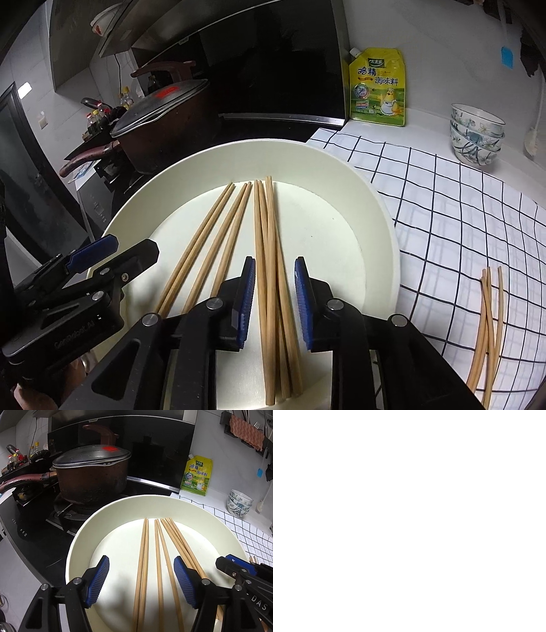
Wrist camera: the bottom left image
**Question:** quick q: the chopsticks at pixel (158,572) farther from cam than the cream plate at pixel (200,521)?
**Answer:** no

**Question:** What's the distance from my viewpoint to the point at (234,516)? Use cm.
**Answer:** The point at (234,516) sits about 35.1 centimeters away.

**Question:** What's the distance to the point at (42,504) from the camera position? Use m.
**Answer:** It's 0.341 meters away.

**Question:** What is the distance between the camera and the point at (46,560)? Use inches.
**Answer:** 7.5 inches or so.

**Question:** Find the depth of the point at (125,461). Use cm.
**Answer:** Around 23.3 centimeters.

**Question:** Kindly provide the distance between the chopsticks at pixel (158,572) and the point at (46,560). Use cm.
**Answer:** approx 22.7 centimeters

